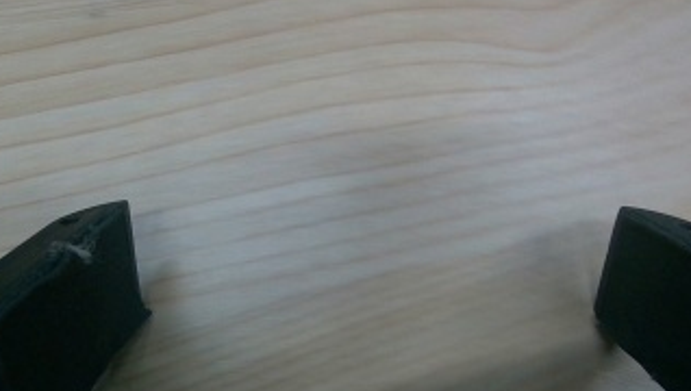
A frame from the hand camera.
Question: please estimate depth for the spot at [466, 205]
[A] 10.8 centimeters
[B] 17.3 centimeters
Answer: A

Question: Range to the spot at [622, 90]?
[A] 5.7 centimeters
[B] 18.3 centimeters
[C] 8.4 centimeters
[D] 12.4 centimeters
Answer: D

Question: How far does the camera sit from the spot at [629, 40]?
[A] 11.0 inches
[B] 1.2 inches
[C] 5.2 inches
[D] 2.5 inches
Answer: C

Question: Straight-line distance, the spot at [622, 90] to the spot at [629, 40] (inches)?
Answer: 0.7 inches

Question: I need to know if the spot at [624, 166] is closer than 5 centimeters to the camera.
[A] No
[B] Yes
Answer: A

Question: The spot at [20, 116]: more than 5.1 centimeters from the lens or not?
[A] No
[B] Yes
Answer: B

